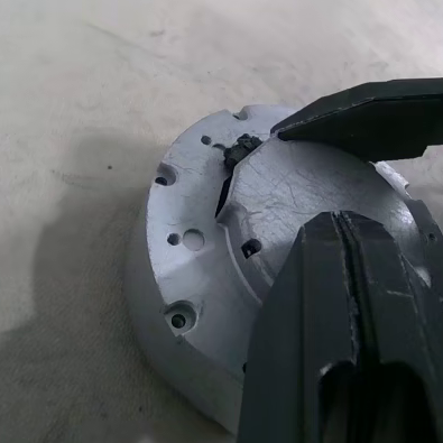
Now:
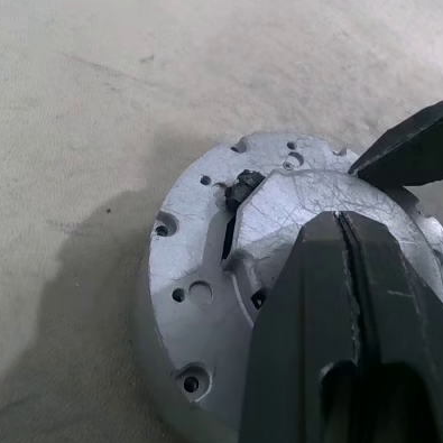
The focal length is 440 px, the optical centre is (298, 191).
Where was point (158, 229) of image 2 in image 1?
[158, 179]
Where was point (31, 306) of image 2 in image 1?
[29, 246]
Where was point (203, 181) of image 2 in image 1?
[204, 140]
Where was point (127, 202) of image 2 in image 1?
[128, 162]
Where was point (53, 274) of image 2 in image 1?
[52, 218]
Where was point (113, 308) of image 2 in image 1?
[107, 257]
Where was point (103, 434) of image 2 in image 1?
[88, 371]
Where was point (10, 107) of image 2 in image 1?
[23, 62]
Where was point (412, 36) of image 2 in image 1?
[414, 42]
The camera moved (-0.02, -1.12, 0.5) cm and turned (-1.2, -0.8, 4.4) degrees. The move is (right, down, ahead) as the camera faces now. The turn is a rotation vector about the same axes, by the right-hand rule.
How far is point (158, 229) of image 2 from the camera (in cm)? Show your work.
In image 1: (158, 179)
Lens distortion: small
With the camera's turn undone = (158, 179) rotated by (1.2, 0.8, -4.4) degrees = (164, 180)
Shift in y = 180 - 229 = -49 px
Pixels from centre = 180 - 191 = -11 px
Depth = (focal length * move down - pixels from centre * move ahead) / shift = (440 * (-1.12) - (-11) * 0.5) / (-49) = (-492.8 - (-5.5)) / (-49) = -487.3 / (-49) = 9.9 cm
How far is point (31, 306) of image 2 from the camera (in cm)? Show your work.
In image 1: (29, 246)
Lens distortion: too large to triangulate
Estimated depth ≈ 10.2 cm
